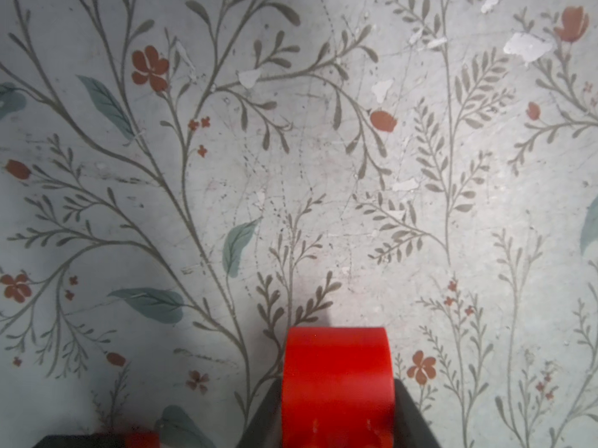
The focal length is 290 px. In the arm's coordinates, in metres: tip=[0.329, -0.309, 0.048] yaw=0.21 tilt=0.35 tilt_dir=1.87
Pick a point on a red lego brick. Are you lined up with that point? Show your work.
Red lego brick: at (337, 387)
Spot straight below the gripper: (335, 392)
Error right in the image ≈ 0.000 m
Error up in the image ≈ 0.011 m
Image right, in the arm's axes = (cos(yaw), sin(yaw)) = (cos(0.21), sin(0.21)) = (0.978, 0.208)
Image up, in the arm's axes = (-sin(yaw), cos(yaw)) = (-0.208, 0.978)
Move = error right · image right + error up · image up = 0.000 · (0.978, 0.208) + 0.011 · (-0.208, 0.978) = (-0.002, 0.011) m
New position = tip + move = (0.329, -0.309) + (-0.002, 0.011) = (0.327, -0.298) m
Length of the move = √((-0.002)² + 0.011²) = 0.011 m
Lined up (within 0.02 m)? 0.011 < 0.02, so yes
